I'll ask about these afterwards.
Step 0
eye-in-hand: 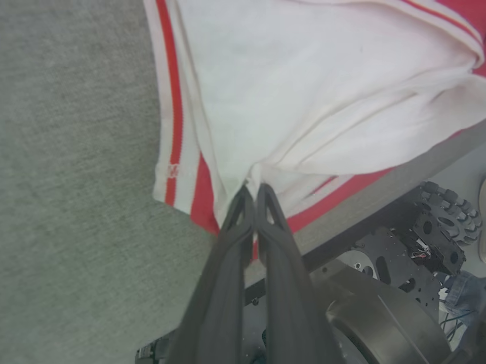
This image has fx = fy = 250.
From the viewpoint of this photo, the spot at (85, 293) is 11.8 centimeters away.
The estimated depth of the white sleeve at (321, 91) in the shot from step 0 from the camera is 12.0 centimeters.
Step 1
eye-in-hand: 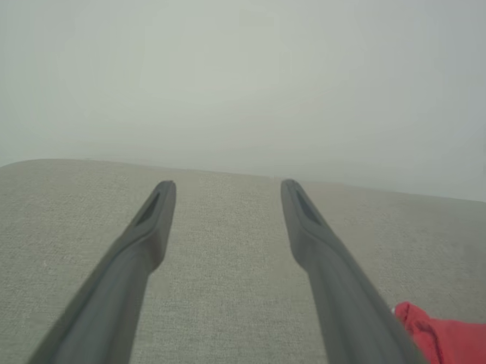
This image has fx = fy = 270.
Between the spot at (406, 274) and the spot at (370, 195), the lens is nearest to the spot at (406, 274).
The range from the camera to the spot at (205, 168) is 71.5 centimeters.
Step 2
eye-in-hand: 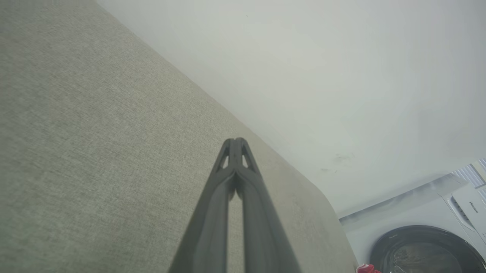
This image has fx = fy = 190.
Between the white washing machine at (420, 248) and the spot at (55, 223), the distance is 148.5 centimeters.
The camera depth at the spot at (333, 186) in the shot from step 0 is 15.1 centimeters.
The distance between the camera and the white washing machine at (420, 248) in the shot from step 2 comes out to 94.0 centimeters.
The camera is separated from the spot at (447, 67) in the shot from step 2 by 63.0 centimeters.
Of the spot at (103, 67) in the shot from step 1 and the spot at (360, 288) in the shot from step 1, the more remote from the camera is the spot at (103, 67) in the shot from step 1.
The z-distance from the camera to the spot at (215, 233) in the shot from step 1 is 33.5 centimeters.
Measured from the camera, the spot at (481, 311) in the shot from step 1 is 28.9 centimeters away.
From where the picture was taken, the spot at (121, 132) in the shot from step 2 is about 19.9 centimeters away.
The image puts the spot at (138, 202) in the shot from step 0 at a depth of 11.5 centimeters.
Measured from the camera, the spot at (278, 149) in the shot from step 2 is 82.0 centimeters away.
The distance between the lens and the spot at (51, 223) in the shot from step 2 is 12.2 centimeters.
